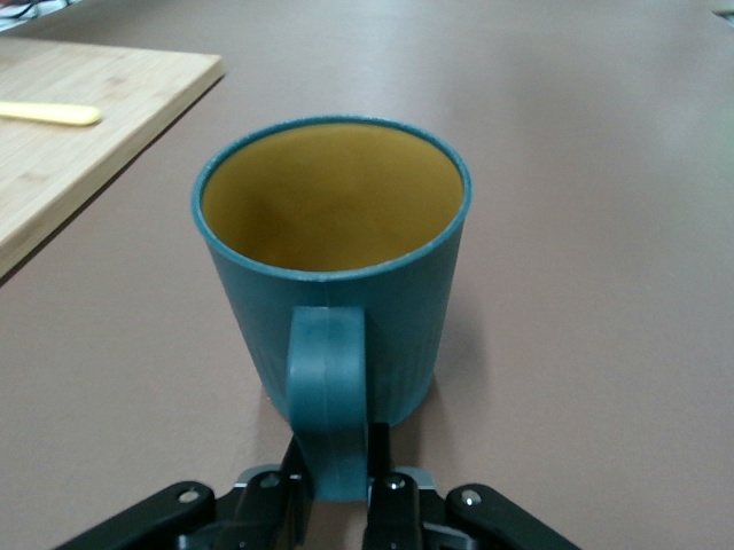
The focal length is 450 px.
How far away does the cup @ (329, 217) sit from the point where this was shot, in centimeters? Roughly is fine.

Approx. 17 centimeters.

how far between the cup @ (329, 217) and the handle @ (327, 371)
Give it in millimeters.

Approx. 84 millimeters.

